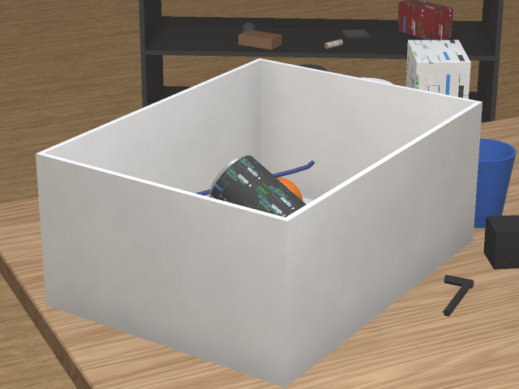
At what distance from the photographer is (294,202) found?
1.41m

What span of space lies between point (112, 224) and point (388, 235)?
28.0 cm

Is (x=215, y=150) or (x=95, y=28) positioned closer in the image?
(x=215, y=150)

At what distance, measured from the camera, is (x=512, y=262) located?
1.48 m

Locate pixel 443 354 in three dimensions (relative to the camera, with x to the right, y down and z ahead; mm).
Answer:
(180, 156, 1300)

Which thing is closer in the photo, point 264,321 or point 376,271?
point 264,321

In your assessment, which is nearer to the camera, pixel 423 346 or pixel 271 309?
pixel 271 309

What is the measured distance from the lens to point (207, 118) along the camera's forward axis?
1561 mm

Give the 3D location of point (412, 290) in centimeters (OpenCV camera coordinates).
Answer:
(16.4, 10.3, 142.8)

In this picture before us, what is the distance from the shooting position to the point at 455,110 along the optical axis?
1.50 meters

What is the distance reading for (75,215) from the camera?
132.7 cm

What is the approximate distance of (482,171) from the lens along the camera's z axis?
5.059 ft

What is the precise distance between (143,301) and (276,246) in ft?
0.61

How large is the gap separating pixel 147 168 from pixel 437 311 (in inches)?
14.14

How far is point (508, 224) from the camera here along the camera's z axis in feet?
4.85

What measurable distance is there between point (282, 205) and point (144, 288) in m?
0.18

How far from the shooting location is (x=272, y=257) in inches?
47.23
